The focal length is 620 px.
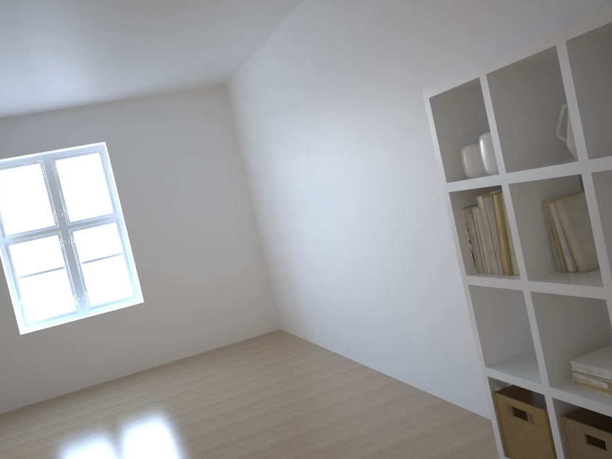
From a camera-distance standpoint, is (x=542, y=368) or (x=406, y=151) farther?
(x=406, y=151)

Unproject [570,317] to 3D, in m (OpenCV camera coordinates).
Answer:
(1.01, 0.34, 2.36)

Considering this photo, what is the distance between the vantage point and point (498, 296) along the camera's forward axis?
272 cm

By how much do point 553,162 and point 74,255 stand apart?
5374 mm

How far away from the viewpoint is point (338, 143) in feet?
14.5

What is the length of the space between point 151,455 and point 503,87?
3.17 meters

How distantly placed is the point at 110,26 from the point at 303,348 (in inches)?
130

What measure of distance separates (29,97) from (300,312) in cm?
318

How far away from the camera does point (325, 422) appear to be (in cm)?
392

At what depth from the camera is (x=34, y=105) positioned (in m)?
5.85

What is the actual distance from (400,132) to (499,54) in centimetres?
99

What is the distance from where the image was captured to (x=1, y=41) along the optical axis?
3957mm

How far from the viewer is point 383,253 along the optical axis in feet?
13.7

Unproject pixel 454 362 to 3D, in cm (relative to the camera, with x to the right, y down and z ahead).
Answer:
(87, 78, 363)

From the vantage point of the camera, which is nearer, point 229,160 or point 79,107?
point 79,107

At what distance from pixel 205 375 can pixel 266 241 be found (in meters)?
1.65

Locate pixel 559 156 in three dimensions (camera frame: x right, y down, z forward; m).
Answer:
(0.97, -0.28, 2.36)

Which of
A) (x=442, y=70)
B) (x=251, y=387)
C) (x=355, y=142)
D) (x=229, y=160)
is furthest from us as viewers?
(x=229, y=160)

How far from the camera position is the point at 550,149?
2.34m

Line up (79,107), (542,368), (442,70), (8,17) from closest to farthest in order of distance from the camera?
(542,368) → (442,70) → (8,17) → (79,107)

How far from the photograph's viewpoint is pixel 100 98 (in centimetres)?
617

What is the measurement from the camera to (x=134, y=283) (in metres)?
6.70

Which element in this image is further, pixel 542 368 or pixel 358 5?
pixel 358 5
